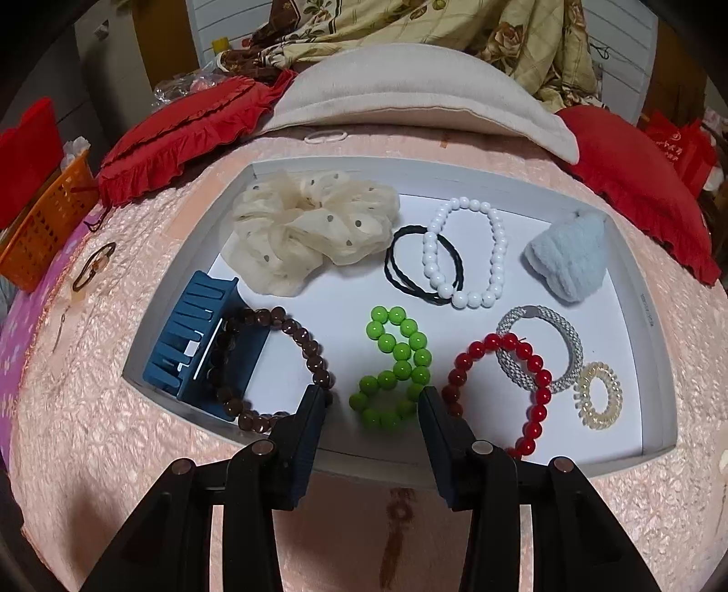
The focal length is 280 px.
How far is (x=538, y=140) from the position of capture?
0.225 m

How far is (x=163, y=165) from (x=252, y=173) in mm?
158

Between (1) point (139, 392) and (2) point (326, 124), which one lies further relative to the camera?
(2) point (326, 124)

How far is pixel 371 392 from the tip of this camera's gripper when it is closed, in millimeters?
9

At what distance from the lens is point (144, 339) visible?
13.3 cm

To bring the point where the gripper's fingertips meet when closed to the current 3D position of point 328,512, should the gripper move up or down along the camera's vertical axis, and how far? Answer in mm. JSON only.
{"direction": "down", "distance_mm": 53}

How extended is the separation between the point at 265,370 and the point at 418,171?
189 millimetres

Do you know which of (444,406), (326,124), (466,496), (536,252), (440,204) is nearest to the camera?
(466,496)

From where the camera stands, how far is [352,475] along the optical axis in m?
0.108

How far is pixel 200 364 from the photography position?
0.115 metres

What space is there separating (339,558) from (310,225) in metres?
0.180

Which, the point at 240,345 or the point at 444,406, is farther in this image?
the point at 240,345

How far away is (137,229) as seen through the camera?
0.233 m

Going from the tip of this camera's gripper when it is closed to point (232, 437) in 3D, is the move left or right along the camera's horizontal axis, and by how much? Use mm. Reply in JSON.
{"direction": "left", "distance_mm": 62}

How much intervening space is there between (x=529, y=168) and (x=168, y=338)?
14.57 inches

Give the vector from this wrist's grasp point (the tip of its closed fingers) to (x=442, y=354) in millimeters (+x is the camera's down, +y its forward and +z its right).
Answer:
(-20, 18, 40)

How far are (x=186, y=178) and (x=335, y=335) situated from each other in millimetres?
307

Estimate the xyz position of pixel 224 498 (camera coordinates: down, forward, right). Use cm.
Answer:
(4.3, 5.2, -3.5)

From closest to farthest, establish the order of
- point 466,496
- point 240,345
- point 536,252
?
1. point 466,496
2. point 240,345
3. point 536,252

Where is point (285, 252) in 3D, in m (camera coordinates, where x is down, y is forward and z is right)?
(-0.043, 0.163, -0.049)

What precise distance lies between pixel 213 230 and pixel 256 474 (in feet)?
0.613

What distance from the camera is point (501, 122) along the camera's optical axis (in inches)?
8.85

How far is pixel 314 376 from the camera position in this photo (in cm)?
14.0

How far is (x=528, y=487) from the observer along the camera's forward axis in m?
0.062

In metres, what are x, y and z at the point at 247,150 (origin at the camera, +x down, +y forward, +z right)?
(-0.203, 0.263, -0.141)

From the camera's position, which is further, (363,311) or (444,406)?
(363,311)

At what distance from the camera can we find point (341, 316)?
0.528 feet
